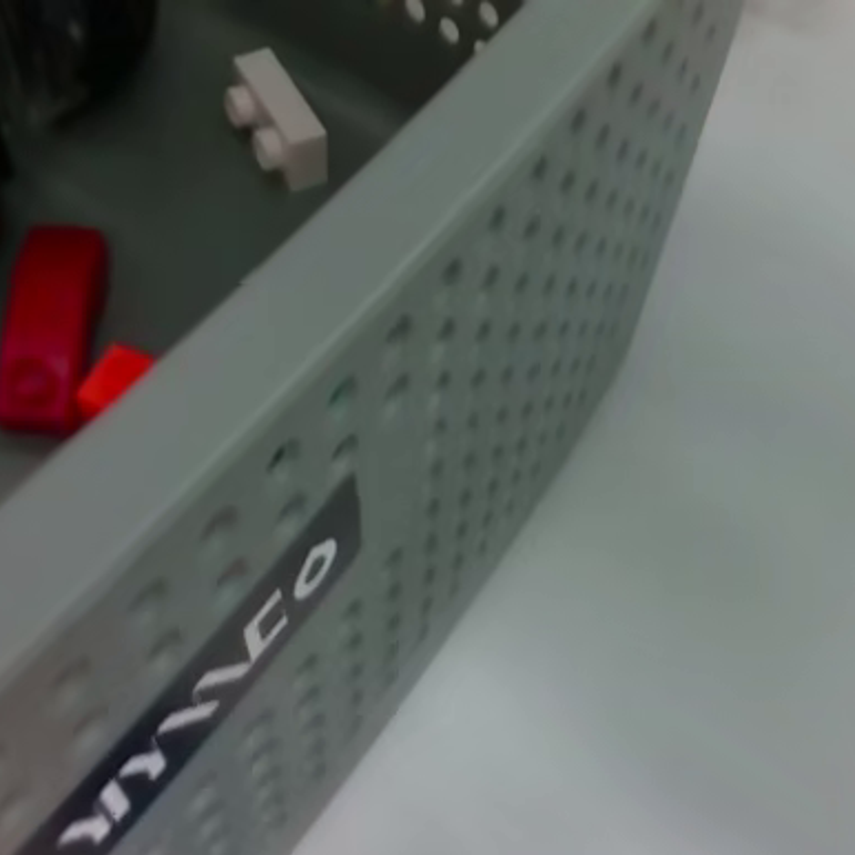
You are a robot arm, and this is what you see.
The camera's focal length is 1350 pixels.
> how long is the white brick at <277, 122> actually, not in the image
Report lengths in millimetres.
~35 mm.
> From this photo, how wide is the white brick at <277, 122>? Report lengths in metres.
~0.016 m.
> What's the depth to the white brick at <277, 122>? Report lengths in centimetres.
~31.4 cm.
